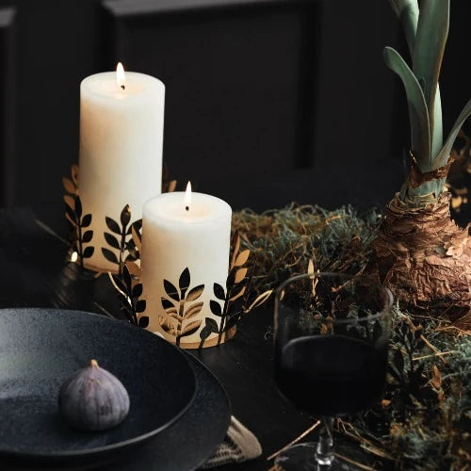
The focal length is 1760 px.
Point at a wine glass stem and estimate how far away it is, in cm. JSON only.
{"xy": [325, 444], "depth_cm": 117.2}
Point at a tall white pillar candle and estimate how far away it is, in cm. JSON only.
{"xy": [118, 149], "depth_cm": 142.6}
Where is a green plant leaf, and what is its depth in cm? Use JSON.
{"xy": [414, 107], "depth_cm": 130.8}
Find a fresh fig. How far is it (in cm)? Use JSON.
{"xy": [93, 398], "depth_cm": 115.0}
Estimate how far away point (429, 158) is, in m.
1.317
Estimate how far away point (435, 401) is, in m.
1.213
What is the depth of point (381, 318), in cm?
113.6
